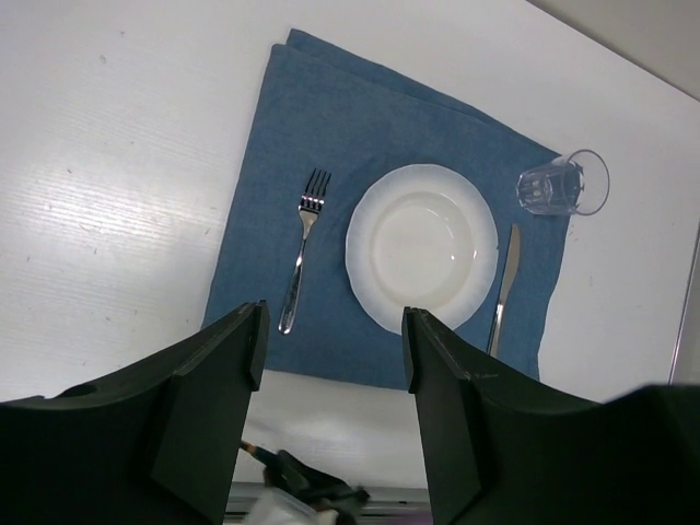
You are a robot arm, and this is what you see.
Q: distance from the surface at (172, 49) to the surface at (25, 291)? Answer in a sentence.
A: Measured in 3D, the distance from the surface at (172, 49) to the surface at (25, 291) is 280 mm.
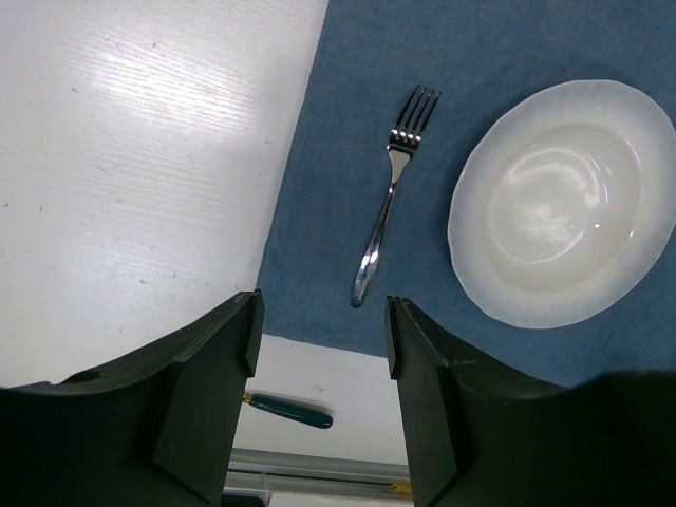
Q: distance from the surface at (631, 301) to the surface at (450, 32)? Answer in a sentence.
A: Measured in 3D, the distance from the surface at (631, 301) to the surface at (450, 32) is 325 mm.
